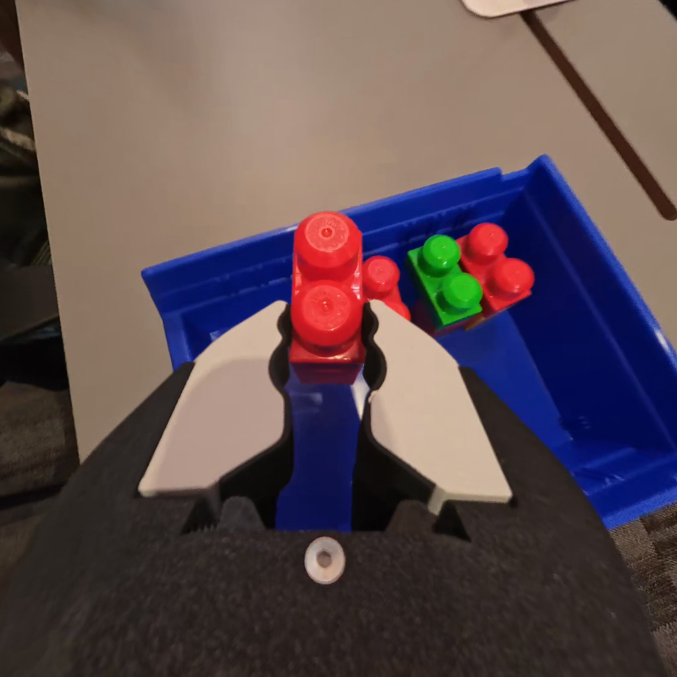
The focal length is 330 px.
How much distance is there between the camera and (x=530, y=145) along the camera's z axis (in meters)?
0.358

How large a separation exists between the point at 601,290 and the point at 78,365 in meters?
0.406

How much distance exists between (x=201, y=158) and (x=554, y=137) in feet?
1.241

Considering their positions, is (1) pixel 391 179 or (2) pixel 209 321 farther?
(1) pixel 391 179

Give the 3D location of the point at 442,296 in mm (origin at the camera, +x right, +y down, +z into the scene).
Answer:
(71, -30, 234)

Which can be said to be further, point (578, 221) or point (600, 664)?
point (578, 221)

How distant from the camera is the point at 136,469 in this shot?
0.211ft

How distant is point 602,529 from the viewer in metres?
0.060

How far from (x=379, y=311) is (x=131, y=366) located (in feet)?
0.846

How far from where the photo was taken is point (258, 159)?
0.341m

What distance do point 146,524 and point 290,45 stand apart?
0.500 metres

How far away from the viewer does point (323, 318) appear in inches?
4.73

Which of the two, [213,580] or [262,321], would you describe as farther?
[262,321]

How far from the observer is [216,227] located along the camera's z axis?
0.320m

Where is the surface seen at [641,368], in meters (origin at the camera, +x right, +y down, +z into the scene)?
(0.186, 0.018, 0.213)

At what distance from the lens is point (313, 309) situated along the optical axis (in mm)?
121

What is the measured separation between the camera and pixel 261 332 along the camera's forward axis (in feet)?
0.346

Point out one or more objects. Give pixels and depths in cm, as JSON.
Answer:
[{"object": "green block", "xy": [446, 281], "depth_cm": 23.1}, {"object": "red block", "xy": [326, 289], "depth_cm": 12.3}, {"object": "blue bin", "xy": [575, 363], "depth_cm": 25.7}]
